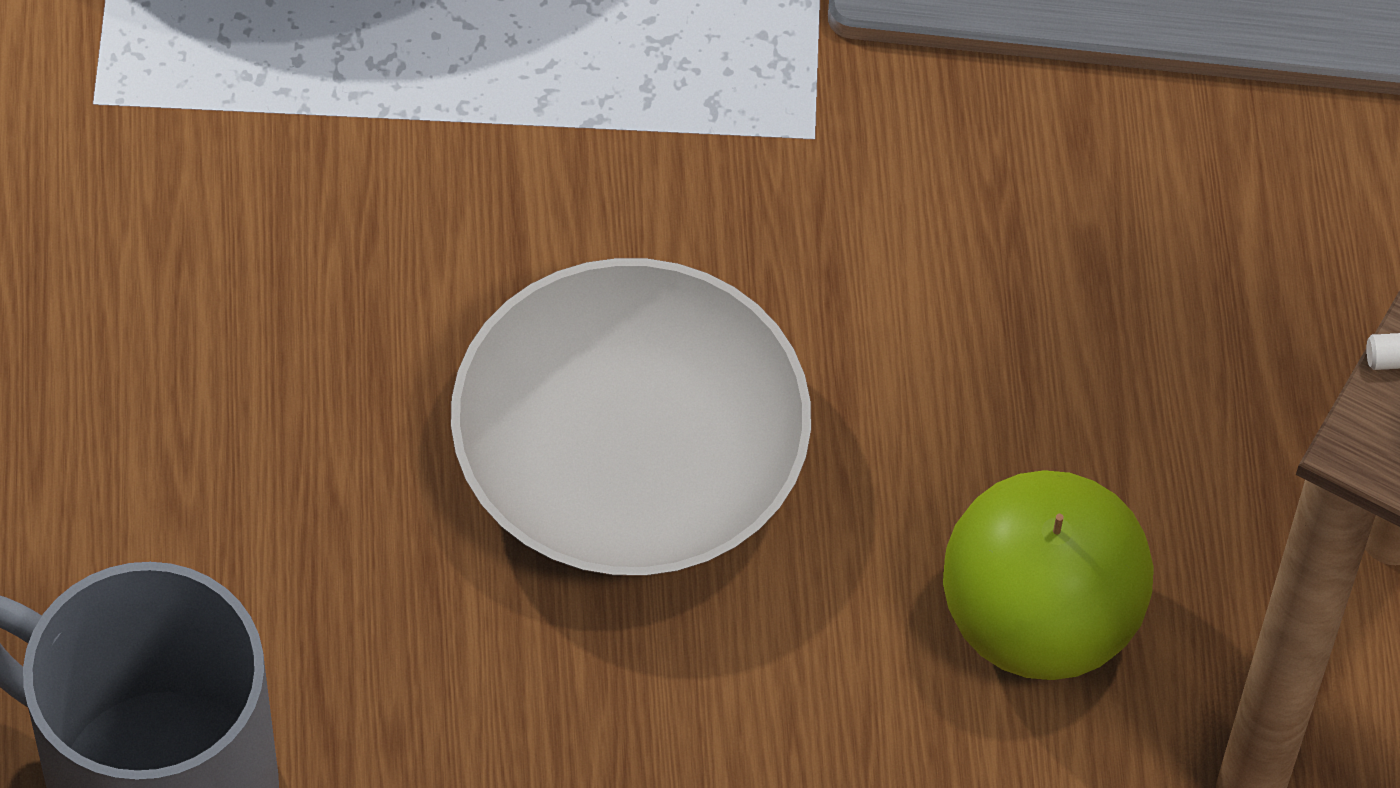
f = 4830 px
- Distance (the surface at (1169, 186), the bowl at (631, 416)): 0.7 feet
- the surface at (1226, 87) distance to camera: 5.7 feet
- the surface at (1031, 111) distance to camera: 5.7 feet
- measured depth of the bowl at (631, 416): 5.5 feet
